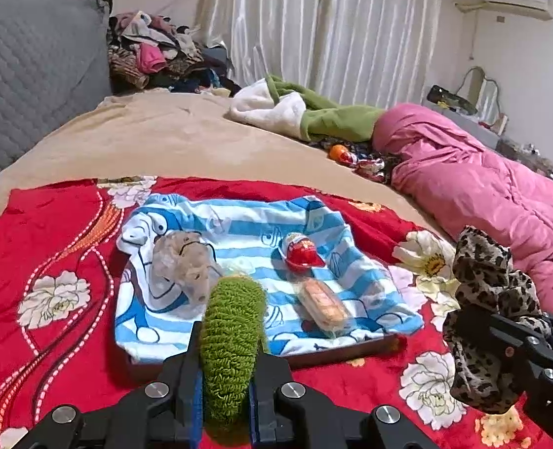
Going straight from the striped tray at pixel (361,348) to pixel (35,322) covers 36 centimetres.
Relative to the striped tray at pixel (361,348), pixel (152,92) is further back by 114 centimetres.
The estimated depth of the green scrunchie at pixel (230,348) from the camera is 8 centimetres.
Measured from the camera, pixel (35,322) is 24 centimetres away.
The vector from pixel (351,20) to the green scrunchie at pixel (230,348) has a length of 292 centimetres.
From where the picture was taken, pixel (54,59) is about 77 centimetres away.
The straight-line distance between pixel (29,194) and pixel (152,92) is 123 centimetres.
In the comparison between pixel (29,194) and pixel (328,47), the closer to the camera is pixel (29,194).
